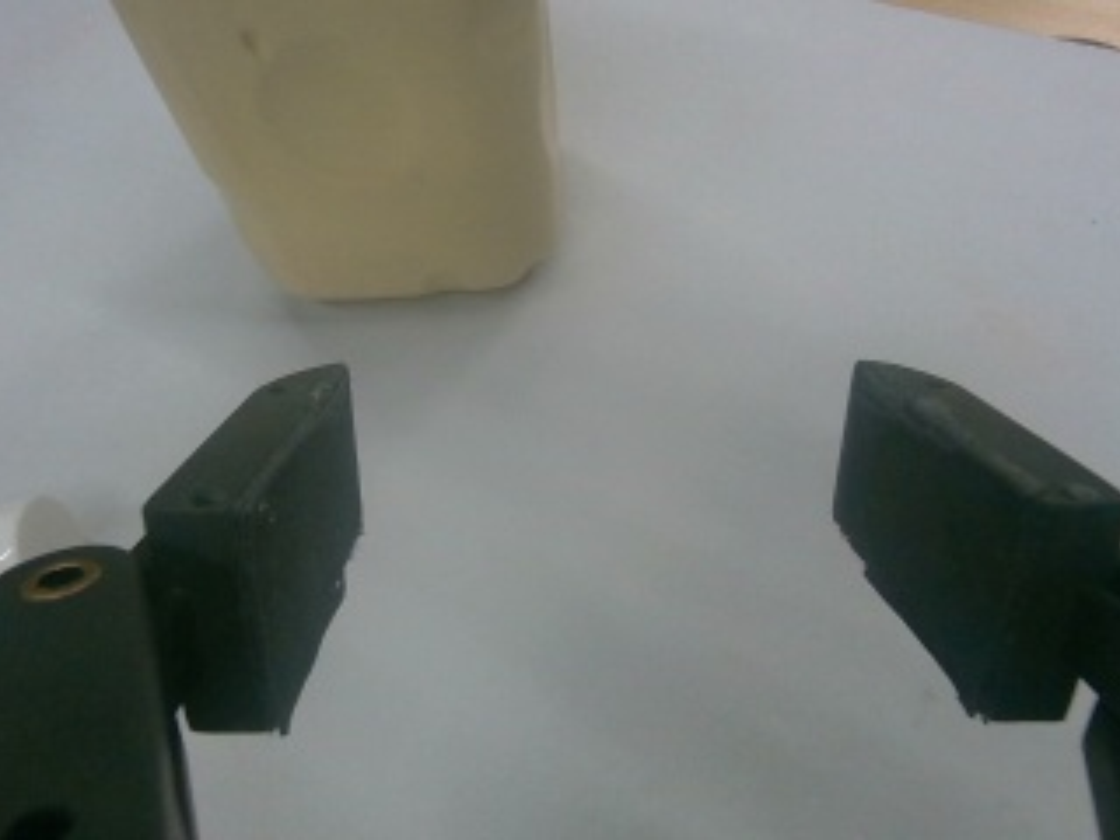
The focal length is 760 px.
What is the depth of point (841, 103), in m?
0.243
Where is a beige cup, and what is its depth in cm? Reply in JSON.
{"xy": [362, 106], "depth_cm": 15.3}
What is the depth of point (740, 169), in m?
0.229
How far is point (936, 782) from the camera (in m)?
0.135
